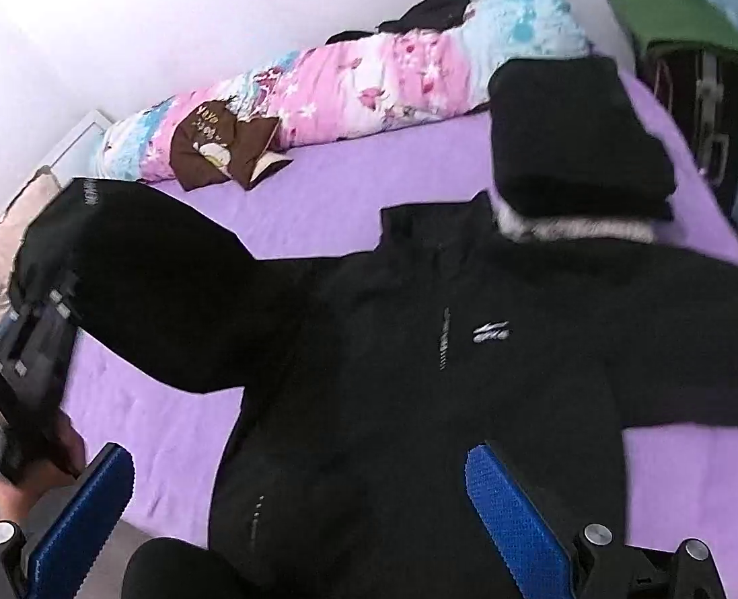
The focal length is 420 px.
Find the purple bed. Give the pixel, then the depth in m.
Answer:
(376,186), 0.908 m

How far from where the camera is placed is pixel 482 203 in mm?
658

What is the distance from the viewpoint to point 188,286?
40.0 centimetres

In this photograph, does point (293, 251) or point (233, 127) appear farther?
point (233, 127)

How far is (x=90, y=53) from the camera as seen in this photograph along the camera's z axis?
1.341 meters

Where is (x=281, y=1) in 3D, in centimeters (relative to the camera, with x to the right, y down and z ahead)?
(-25.0, -105.7, 116.1)

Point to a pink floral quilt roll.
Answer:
(342, 85)

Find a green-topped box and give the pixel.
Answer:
(679, 25)

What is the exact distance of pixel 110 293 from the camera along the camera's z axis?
337 millimetres

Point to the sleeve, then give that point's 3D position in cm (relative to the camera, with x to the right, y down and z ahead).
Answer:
[174,300], at (-19.7, -0.1, 39.0)

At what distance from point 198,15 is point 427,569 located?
5.778ft

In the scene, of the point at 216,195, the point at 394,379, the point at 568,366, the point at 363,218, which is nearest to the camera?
the point at 568,366

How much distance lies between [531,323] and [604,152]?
25.2 centimetres

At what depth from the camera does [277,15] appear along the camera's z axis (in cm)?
121.0

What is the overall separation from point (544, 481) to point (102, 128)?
2.202 m

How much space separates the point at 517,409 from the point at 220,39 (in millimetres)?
1585

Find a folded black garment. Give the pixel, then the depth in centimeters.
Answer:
(578,152), 46.2 centimeters

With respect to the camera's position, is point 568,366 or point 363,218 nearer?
point 568,366

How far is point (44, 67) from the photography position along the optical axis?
1.340 m

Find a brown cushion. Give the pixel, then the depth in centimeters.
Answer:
(221, 146), 116.5 centimeters

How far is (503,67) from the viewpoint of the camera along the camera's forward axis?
66.6cm

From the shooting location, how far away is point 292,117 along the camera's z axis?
43.82 inches

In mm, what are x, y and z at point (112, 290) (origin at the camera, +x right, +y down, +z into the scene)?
(-239, -12, 338)
